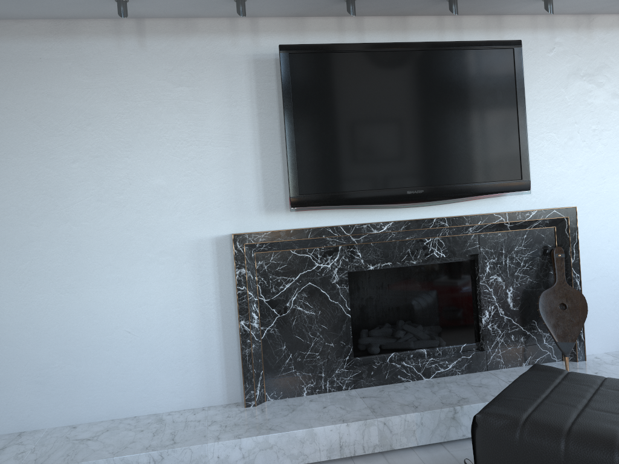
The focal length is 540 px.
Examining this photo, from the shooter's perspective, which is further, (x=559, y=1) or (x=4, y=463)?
(x=559, y=1)

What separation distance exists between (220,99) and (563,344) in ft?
6.38

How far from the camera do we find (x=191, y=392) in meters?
2.39

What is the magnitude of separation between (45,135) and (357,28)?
1.47 m

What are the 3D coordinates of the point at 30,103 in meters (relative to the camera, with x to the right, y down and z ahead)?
(-1.18, -0.45, 2.26)

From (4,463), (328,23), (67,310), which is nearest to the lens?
(4,463)

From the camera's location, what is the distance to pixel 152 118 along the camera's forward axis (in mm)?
2352

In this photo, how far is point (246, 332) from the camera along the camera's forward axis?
2.35 m

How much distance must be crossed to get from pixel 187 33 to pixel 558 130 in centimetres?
187

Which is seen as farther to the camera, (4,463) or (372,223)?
(372,223)

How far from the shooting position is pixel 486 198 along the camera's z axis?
104 inches

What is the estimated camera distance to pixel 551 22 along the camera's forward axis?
8.84 ft

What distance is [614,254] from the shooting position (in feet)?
9.07

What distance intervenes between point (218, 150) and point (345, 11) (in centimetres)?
85

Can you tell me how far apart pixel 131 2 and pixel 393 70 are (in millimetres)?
1148

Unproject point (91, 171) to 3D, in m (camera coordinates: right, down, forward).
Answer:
(-0.94, -0.17, 2.31)

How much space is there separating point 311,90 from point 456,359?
144 cm

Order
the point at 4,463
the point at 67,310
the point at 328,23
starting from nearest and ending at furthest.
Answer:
the point at 4,463 → the point at 67,310 → the point at 328,23

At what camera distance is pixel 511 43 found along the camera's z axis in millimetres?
2517

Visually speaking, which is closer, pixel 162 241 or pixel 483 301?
pixel 162 241

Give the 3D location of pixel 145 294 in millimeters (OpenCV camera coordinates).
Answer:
(-720, 369, 2349)

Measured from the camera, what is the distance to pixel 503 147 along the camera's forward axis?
8.27 feet

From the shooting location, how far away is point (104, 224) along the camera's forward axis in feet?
7.60
